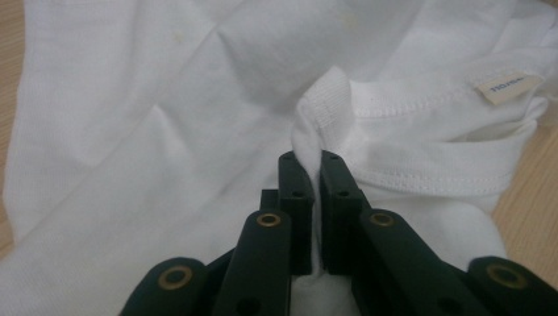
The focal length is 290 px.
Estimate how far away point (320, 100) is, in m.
0.099
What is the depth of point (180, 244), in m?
0.090
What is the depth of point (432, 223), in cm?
9.6
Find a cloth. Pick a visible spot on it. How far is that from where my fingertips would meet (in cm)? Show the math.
Where the fingertips would meet: pixel (303, 176), depth ≈ 11.4 cm
Cloth: pixel (177, 88), depth ≈ 11.3 cm
Forward = object depth - fingertip depth = 11.3 - 11.4 = -0.1 cm
Right of the fingertips ≈ -5.0 cm
Down from the fingertips ≈ -3.5 cm
Total distance = sqrt(forward^2 + right^2 + down^2) = sqrt((-0.1)^2 + (-5.0)^2 + (-3.5)^2) = 6.1 cm
